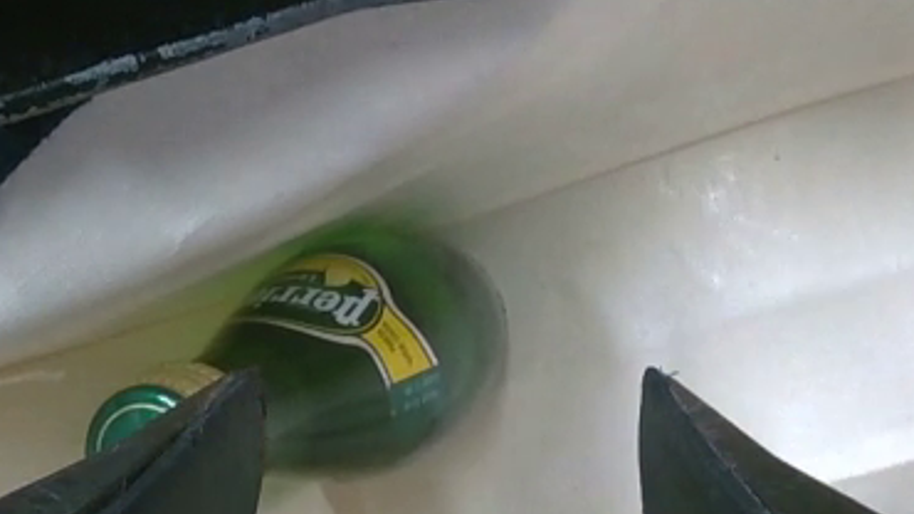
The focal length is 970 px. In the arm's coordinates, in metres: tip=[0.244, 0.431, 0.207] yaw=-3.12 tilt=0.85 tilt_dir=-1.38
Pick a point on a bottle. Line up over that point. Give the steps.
Bottle: at (371, 339)
Where the gripper would land: (574, 302)
Gap right in the image ≈ -0.035 m
Gap up in the image ≈ 0.000 m
Image right, in the arm's axes = (cos(yaw), sin(yaw)) = (cos(-3.12), sin(-3.12)) = (-1.000, -0.022)
Image up, in the arm's axes = (-sin(yaw), cos(yaw)) = (0.022, -1.000)
Move = gap right * image right + gap up * image up = -0.035 * (-1.000, -0.022) + 0.000 * (0.022, -1.000) = (0.035, 0.001) m
Target = tip + move = (0.244, 0.431) + (0.035, 0.001) = (0.279, 0.432) m
Distance to move = sqrt(0.035^2 + 0.001^2) = 0.035 m
Lined up before the move (within 0.02 m)? 0.035 >= 0.02, so no
